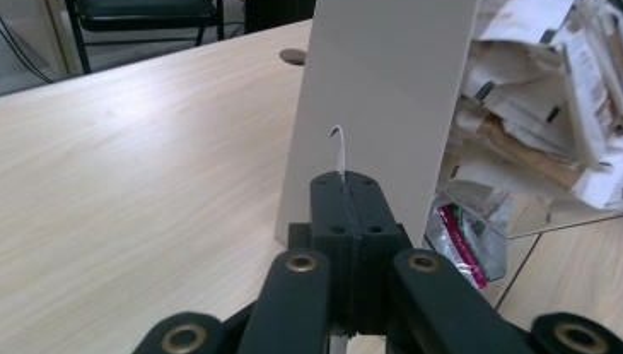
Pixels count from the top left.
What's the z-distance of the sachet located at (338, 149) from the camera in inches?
The camera sees the sachet located at (338, 149) at a depth of 8.3 inches.
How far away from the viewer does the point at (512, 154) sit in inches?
The point at (512, 154) lies at roughly 6.3 inches from the camera.
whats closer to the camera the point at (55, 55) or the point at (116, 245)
Between the point at (116, 245) and the point at (55, 55), the nearer to the camera turns out to be the point at (116, 245).
